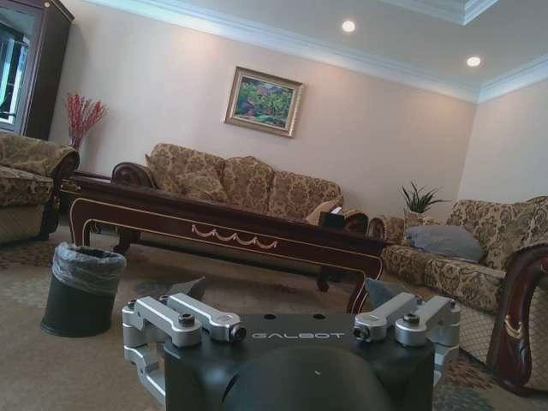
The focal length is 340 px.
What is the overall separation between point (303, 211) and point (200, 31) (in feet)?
7.590

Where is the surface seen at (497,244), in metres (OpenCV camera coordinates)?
(1.590, 0.256, 2.318)

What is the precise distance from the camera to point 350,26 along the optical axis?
3437mm

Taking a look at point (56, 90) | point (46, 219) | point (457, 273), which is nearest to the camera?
point (457, 273)

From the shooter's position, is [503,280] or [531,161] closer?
[503,280]

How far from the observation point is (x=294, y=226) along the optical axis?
69.80 inches

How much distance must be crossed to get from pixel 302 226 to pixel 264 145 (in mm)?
2261

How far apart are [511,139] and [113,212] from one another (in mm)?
3854

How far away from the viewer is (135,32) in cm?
363.4

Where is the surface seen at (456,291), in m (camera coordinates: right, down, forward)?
(0.988, 0.443, 1.760)

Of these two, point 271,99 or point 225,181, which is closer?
point 225,181

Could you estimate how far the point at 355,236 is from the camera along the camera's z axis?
180.8 centimetres

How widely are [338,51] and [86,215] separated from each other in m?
3.376

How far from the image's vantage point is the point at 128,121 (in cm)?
366.4

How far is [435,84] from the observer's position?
4.055 metres

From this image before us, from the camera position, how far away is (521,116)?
11.318 ft

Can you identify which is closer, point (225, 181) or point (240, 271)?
point (240, 271)

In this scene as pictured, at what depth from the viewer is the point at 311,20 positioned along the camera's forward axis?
11.387 feet

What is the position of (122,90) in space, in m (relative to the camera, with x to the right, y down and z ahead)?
(-1.618, -1.287, 3.644)

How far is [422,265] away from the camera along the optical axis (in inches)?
82.57

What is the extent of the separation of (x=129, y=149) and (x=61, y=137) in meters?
0.706

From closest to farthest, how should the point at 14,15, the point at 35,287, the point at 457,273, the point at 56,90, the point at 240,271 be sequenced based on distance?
the point at 35,287, the point at 457,273, the point at 240,271, the point at 14,15, the point at 56,90

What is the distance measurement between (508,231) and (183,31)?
3.641 metres
